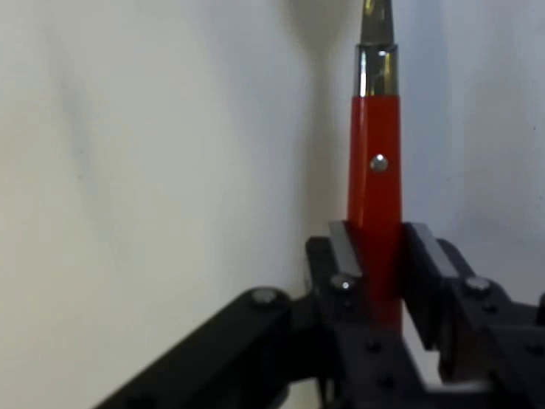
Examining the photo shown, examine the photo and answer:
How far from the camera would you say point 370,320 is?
4.35 inches

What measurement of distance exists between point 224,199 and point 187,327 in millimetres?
50

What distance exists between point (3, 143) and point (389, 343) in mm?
164

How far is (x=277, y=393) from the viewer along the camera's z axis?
12.1 centimetres

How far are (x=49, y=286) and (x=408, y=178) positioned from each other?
13.8 centimetres

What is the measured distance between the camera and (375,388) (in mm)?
88

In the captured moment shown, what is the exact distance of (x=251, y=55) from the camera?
0.19 metres

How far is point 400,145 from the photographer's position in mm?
164

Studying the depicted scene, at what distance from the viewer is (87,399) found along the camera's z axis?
0.21 meters

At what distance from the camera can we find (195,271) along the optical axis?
20.2cm

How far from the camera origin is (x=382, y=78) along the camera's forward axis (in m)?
0.16

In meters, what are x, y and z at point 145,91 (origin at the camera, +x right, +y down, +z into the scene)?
(-0.046, -0.041, 0.195)

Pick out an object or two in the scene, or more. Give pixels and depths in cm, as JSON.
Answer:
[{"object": "red-handled fork", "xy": [375, 130], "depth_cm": 16.1}]

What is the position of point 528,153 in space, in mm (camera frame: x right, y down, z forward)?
(90, -18, 189)

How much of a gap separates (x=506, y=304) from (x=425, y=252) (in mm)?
32
